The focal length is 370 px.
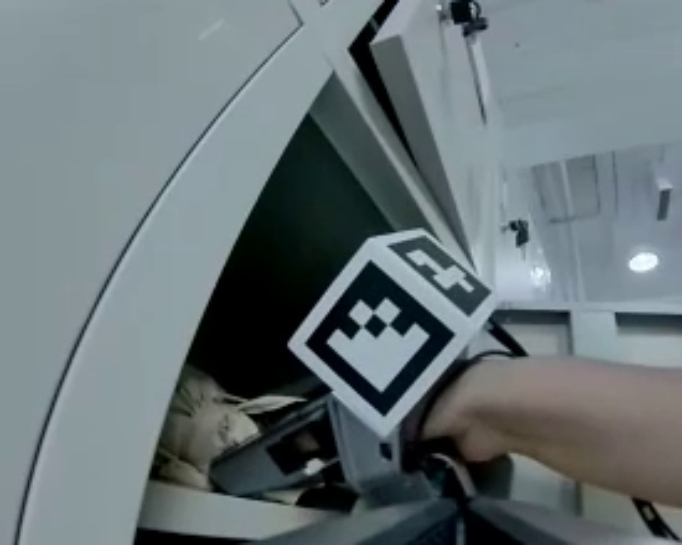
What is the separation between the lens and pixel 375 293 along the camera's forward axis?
16.3cm

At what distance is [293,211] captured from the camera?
31.3 centimetres

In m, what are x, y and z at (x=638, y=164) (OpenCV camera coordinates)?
(2.593, -1.092, 2.648)

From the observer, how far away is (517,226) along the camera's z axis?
47.8 cm

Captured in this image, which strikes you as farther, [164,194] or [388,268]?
[388,268]

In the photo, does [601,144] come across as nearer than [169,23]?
No

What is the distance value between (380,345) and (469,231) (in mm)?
231

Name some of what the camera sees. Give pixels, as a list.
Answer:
- cloth [212, 419]

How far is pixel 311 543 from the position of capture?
0.07m

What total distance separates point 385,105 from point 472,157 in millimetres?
163

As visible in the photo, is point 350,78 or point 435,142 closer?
point 350,78

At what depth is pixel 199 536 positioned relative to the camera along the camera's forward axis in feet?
0.51

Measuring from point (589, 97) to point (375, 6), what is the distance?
155.4 cm

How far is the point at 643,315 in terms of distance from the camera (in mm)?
276

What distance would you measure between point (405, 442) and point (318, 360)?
0.06m

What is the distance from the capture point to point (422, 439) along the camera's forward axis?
0.599ft

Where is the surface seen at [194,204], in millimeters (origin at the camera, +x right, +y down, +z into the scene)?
(-48, -22, 127)

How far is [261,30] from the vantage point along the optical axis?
0.16 metres
